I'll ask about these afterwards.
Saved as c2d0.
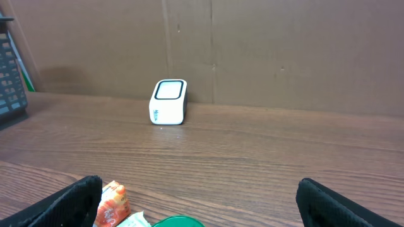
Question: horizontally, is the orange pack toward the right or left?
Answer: left

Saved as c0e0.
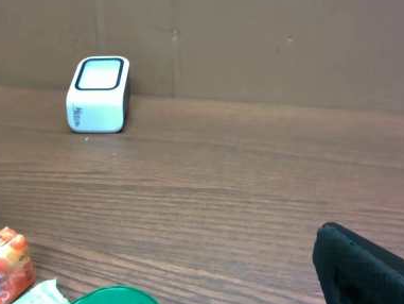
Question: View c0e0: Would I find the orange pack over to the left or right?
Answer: left

